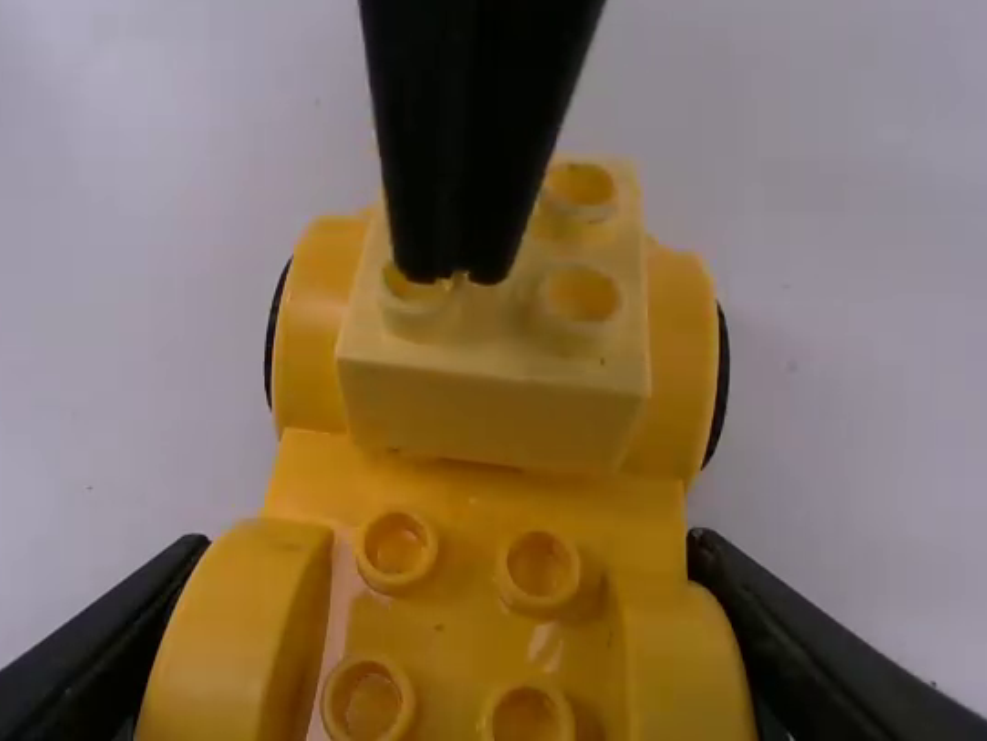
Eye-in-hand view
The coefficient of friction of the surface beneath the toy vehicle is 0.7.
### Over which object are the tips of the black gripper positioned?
The pale-yellow brick

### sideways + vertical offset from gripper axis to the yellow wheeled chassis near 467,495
You'd go 2 mm right and 15 mm up.

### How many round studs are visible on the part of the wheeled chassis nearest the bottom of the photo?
Four studs

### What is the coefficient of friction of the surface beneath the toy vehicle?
0.7

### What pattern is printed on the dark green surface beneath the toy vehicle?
The surface beneath the toy vehicle is not dark green but whitish, and it has no printed pattern.

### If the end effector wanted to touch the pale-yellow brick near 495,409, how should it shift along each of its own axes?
5 mm right, 30 mm up and 7 mm back to get there.

